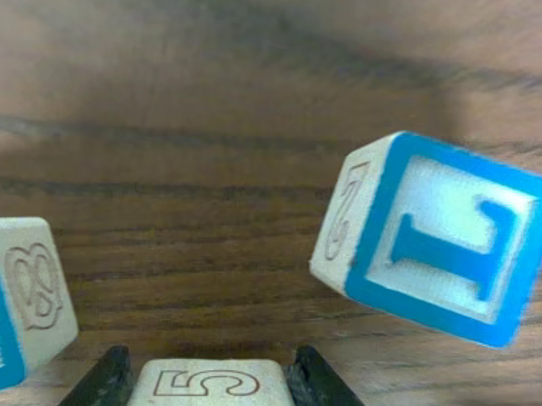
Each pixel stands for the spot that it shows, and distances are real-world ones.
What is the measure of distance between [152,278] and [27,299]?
30 millimetres

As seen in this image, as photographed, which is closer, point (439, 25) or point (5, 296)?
point (5, 296)

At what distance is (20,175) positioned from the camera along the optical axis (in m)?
0.103

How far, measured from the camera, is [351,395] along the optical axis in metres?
0.073

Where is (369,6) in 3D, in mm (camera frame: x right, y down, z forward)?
(23, -46, 114)

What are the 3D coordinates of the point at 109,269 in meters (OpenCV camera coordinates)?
(-0.038, 0.016, 0.105)

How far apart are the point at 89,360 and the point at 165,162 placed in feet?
0.164

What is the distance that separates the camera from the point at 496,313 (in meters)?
0.083

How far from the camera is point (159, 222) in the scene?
0.106 metres

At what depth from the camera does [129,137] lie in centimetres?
10.6

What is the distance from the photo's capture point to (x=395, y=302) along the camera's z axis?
8.1 centimetres

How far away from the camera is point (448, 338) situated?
0.113 metres

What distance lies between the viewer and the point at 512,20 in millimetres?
117

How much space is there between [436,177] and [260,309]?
0.049 meters

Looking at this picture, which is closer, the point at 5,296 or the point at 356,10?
the point at 5,296

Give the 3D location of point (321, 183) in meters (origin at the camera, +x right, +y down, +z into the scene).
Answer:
(0.011, -0.004, 0.111)

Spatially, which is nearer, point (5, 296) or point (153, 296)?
point (5, 296)

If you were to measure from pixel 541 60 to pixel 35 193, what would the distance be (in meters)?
0.122

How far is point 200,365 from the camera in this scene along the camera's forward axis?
0.290 feet

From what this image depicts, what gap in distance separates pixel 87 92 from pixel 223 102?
0.106 ft

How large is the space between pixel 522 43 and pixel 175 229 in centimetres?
9.2
